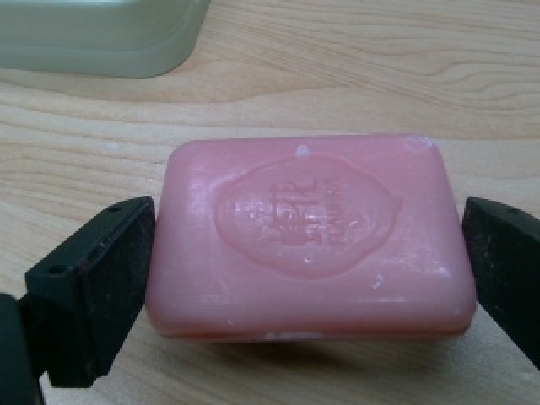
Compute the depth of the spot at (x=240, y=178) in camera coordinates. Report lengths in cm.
8.6 centimetres
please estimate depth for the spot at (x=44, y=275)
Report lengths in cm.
6.1 centimetres
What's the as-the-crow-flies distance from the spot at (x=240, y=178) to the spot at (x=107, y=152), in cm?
7.5 centimetres
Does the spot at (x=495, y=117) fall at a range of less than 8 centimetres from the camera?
nope
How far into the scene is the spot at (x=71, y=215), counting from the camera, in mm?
125 millimetres
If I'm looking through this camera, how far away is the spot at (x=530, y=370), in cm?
9.6 centimetres
